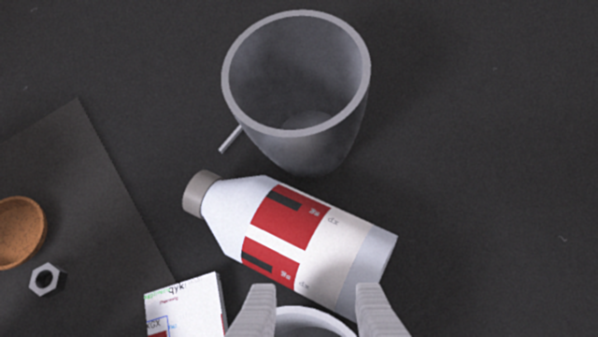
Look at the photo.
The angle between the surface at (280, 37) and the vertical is 4°.
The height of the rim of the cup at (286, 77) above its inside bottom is 8.9 cm.
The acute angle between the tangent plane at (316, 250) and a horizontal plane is 11°.
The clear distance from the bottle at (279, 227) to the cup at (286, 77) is 1.1 cm.
